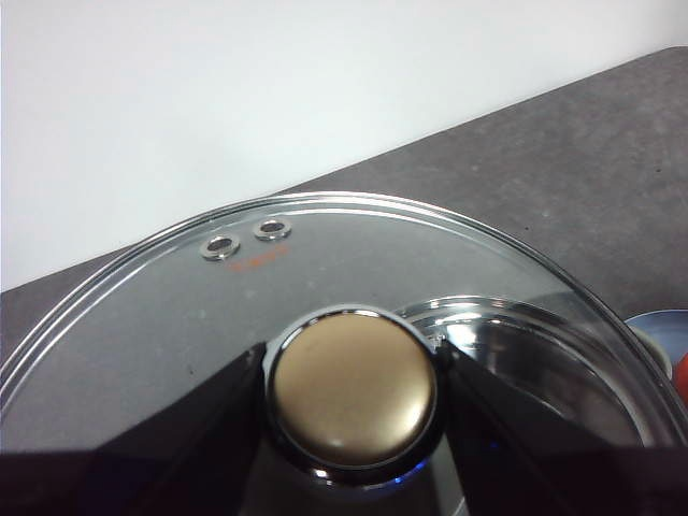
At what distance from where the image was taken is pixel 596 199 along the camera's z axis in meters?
0.690

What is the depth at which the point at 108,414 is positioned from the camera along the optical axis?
6.45 inches

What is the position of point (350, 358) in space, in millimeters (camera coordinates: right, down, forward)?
(0, 24, 116)

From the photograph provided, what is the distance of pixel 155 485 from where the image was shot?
0.074m

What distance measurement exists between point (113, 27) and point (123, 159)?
0.171 m

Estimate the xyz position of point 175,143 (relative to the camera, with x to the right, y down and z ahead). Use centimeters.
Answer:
(-25.2, -16.5, 69.9)

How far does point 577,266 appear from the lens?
0.604 m

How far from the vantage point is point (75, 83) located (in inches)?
23.89

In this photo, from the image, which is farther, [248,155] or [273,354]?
[248,155]

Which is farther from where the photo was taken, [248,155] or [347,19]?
[248,155]

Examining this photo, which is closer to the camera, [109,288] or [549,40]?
[109,288]

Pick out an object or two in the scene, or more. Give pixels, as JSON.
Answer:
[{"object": "domed glass lid", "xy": [323, 290]}]

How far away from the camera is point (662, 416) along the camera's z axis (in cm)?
15.9

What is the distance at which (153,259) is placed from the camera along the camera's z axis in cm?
20.6

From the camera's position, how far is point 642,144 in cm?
76.5

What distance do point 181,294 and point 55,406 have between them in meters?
0.056

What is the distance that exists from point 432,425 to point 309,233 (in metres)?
0.122

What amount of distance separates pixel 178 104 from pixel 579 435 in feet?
2.276
